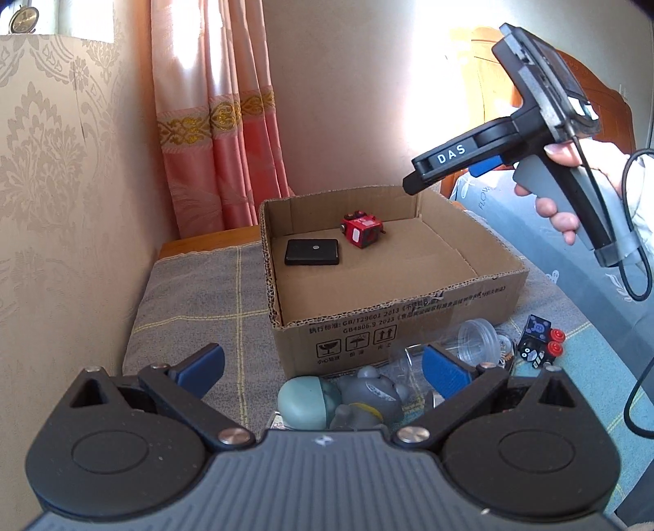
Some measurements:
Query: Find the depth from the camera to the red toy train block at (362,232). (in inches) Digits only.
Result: 15.5
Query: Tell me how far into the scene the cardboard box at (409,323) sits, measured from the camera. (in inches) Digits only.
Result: 9.6
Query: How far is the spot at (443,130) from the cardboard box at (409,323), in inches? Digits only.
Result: 43.5
